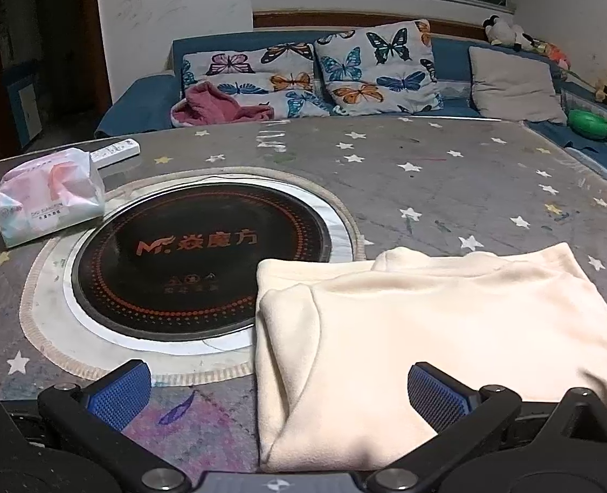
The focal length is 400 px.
* **spatial distance the table at pixel (467, 179) to the folded garment at pixel (440, 335):** 0.30 meters.
* **the surface at (204, 81) depth from viewpoint:** 1.55 meters.
* **the table at pixel (467, 179) depth value:** 0.47 meters.
* **farthest of the folded garment at pixel (440, 335) and the surface at (131, 50):** The surface at (131, 50).
* **sensor-to-surface at (291, 1) distance:** 2.12 meters.
